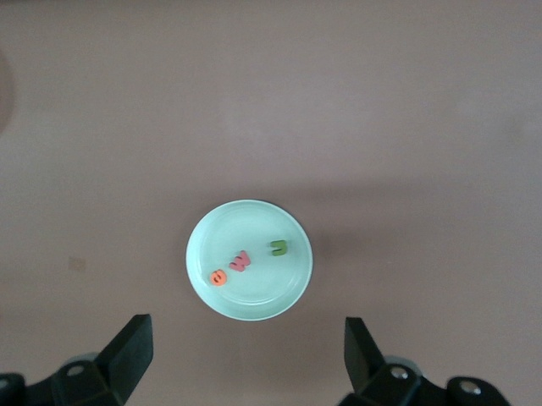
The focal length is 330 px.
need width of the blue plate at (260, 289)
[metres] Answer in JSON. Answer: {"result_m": 0.20}
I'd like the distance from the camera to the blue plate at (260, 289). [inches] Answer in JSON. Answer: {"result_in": 21}
